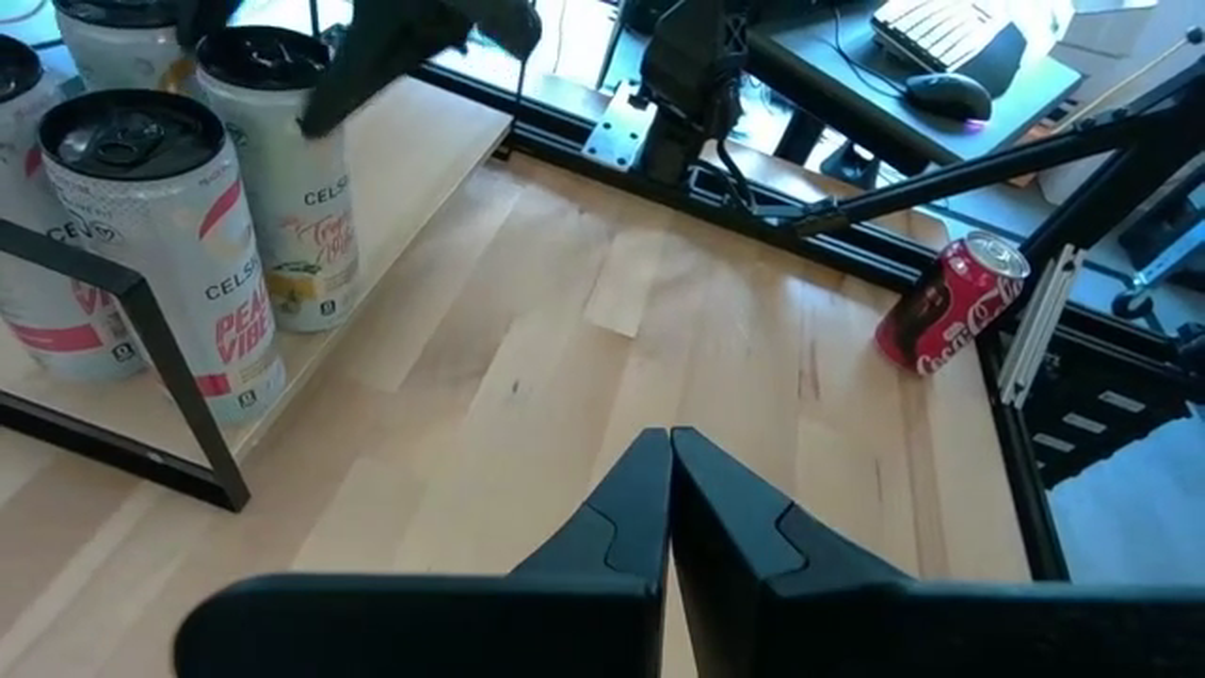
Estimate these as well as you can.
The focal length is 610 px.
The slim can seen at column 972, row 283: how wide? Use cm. Roughly 6 centimeters
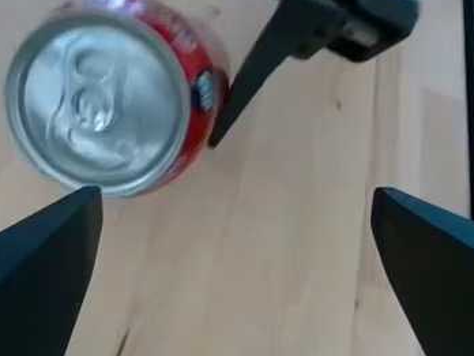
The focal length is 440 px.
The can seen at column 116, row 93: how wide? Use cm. Roughly 7 centimeters
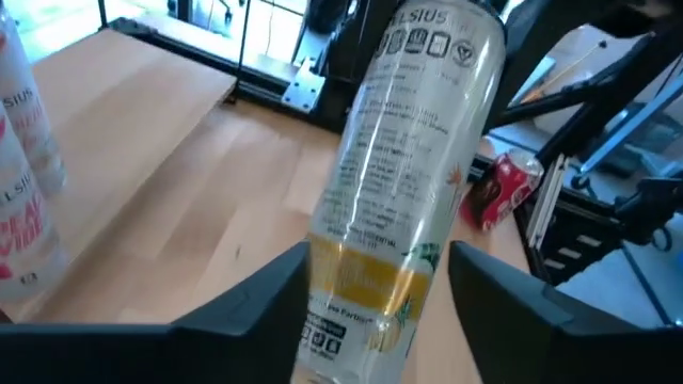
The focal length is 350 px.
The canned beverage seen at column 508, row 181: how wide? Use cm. Roughly 6 centimeters
